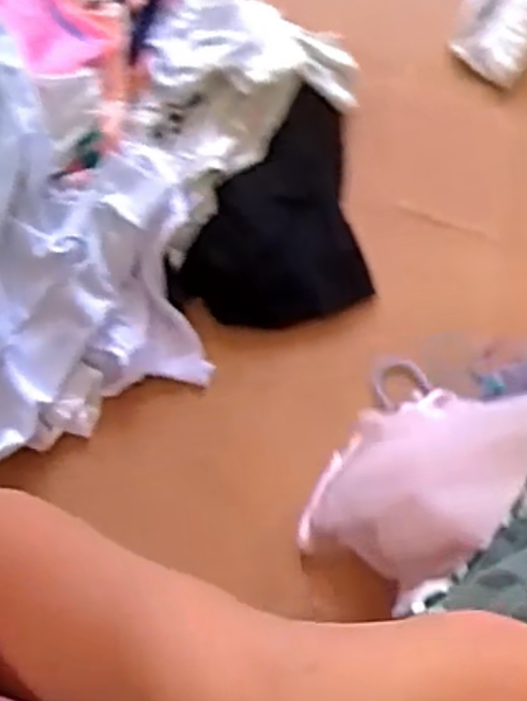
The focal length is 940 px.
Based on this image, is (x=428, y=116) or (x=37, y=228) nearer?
(x=37, y=228)

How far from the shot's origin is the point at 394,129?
44.28 inches

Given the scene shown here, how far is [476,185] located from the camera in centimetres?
109.7

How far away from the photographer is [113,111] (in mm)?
1044

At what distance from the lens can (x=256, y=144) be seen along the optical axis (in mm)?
1075

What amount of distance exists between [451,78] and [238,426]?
49.0 centimetres

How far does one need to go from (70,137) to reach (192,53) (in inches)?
7.08

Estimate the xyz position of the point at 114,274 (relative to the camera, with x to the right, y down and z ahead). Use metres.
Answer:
(-0.161, -0.082, 1.006)

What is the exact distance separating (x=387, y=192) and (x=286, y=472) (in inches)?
13.47

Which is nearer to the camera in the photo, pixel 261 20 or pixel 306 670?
pixel 306 670

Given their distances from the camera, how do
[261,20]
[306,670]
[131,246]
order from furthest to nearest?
[261,20] → [131,246] → [306,670]

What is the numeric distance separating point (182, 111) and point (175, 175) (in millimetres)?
99

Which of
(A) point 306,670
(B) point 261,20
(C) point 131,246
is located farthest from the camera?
(B) point 261,20

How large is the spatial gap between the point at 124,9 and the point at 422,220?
42.2cm

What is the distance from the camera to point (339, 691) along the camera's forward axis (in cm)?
24.5

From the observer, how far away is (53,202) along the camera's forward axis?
1.016 metres

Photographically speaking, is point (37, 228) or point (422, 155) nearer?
point (37, 228)

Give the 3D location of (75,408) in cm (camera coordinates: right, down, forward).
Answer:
(-19.9, 6.1, 97.7)

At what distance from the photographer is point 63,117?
1022 millimetres

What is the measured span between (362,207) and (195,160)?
7.81 inches

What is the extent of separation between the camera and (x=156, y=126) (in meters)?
1.071

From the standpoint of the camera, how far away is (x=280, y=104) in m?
1.081

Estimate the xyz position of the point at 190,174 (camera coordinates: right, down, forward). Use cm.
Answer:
(-7.9, -19.1, 101.6)
